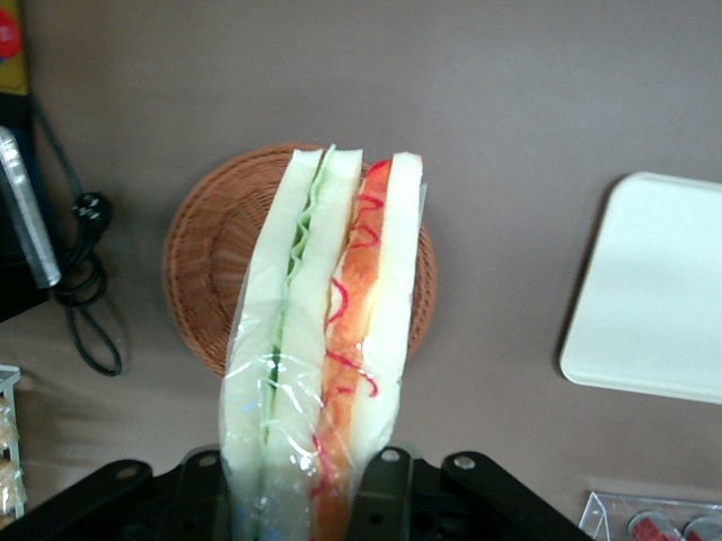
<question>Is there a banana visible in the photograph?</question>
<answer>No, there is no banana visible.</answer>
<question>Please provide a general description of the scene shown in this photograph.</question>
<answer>A black gripper holds a sandwich in clear plastic wrapping above a round brown woven basket on a greyish-brown surface. A white tray or board with rounded corners lies to the right, and a black cable lies to the left. Parts of other items, including a clear container holding cylindrical objects, are visible at the edges.</answer>
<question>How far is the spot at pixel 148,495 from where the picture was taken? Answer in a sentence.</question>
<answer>It's roughly 10.4 centimetres from the lens.</answer>
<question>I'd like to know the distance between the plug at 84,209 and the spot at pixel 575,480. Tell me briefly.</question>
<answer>approx 71.5 centimetres</answer>
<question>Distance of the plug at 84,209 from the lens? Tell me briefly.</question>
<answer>Estimated at 47.7 centimetres.</answer>
